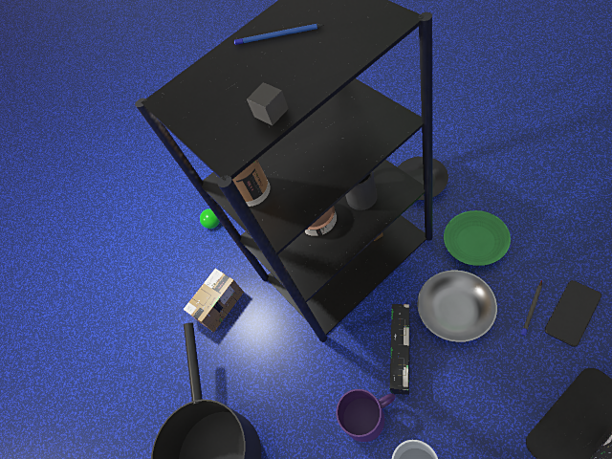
- How far is the pen at <532, 309> from me, looking through this camera? Tell me briefly.
- Looks like 103.2 cm.
- Which of the surface at <347, 268> and the box at <400, 349> is the camera farther from? Tell me briefly.
- I'd go with the surface at <347, 268>.
- the depth at the plate at <476, 237>? Tell me briefly.
- Roughly 115.3 cm.
- Tell me how far it is between the bowl at <457, 306> and the plate at <476, 237>. Tell me briefly.
- Best guess: 18.7 cm.
- How far is the surface at <582, 330> from me, looking through this camera? Tell me briefly.
- Maybe 98.8 cm.
- camera to the bowl at <457, 306> distance pls
Tell me briefly.
- 107.8 cm, roughly.
- Could you check if the surface at <18, 381> is closer to the camera than 60 cm?
- No.
- Estimate the camera's range to the surface at <366, 422>. Tell me briefly.
- It's roughly 99.7 cm from the lens.
